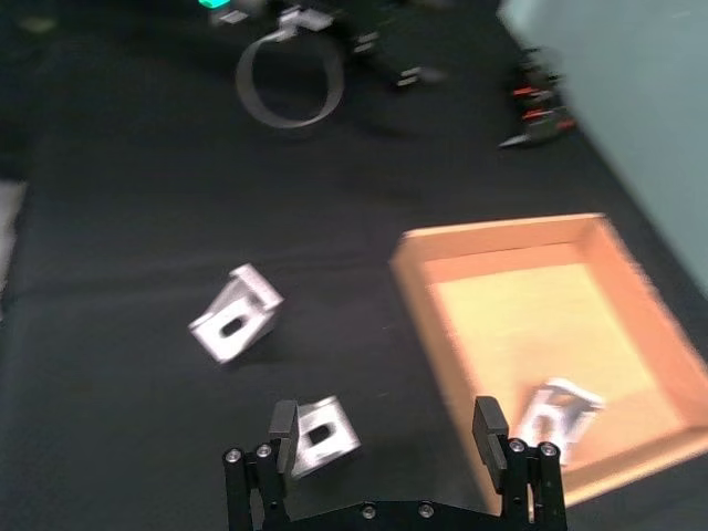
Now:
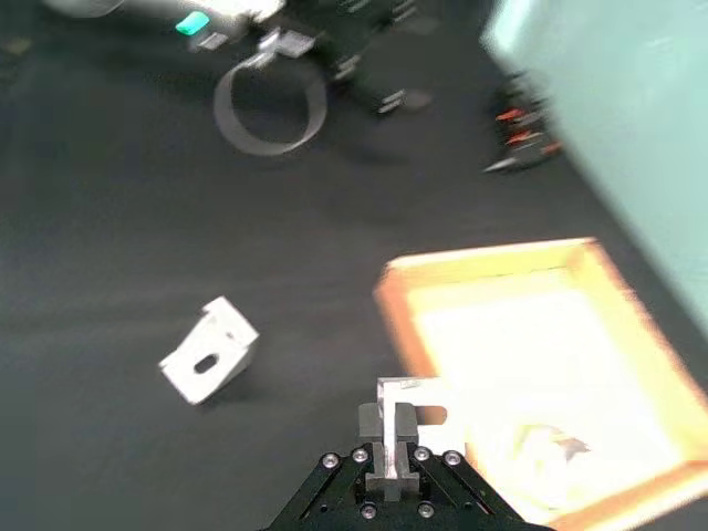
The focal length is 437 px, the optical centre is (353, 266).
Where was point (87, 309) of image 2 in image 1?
[123, 274]
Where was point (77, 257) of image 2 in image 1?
[111, 225]
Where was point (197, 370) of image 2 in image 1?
[225, 331]
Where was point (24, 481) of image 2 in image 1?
[76, 426]
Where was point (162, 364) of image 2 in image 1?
[192, 326]
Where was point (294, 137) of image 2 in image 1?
[314, 112]
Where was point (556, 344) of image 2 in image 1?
[566, 315]
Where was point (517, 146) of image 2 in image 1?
[532, 122]
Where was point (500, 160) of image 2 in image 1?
[515, 136]
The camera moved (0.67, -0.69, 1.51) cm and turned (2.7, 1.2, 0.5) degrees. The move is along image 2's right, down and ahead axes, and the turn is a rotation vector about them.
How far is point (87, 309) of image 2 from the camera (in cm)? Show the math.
Same point in image 1: (123, 274)
Lens distortion: small
Without the rotation = (123, 274) rotated by (-2.7, -1.2, -0.5) degrees = (111, 297)
Disparity in x = 111 − 87 = 24 px
Pixels from centre = 111 − 353 = -242 px
Depth = (focal length × move right − pixels from centre × move ahead) ÷ disparity = (437 × 0.67 − (-242) × 1.51) ÷ 24 = (292.79 − (-365.42)) ÷ 24 = 658.21 ÷ 24 = 27.4 cm
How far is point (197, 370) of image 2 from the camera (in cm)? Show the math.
Same point in image 1: (225, 331)
Lens distortion: small
Without the rotation = (225, 331) rotated by (-2.7, -1.2, -0.5) degrees = (215, 354)
Disparity in x = 215 − 197 = 18 px
Pixels from centre = 215 − 353 = -138 px
Depth = (focal length × move right − pixels from centre × move ahead) ÷ disparity = (437 × 0.67 − (-138) × 1.51) ÷ 18 = (292.79 − (-208.38)) ÷ 18 = 501.17 ÷ 18 = 27.8 cm
